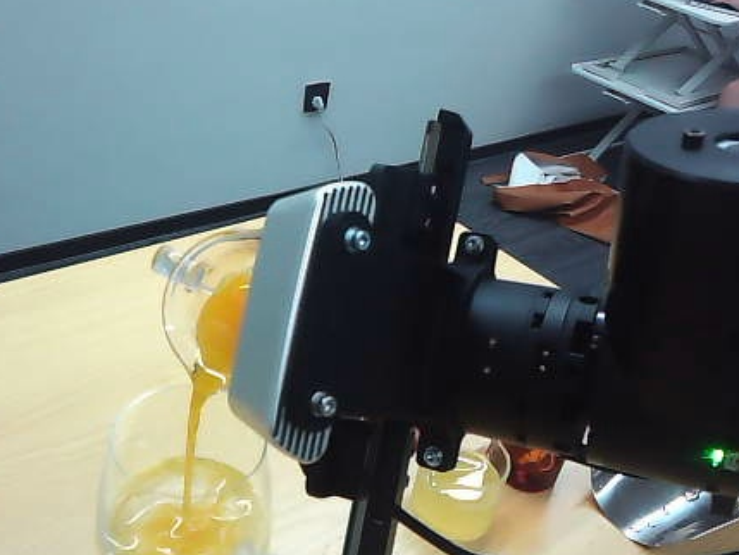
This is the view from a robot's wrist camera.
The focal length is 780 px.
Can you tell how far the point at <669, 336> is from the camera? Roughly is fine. 204 millimetres
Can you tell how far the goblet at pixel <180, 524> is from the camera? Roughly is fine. 320 millimetres
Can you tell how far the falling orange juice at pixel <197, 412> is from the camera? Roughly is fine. 333 millimetres
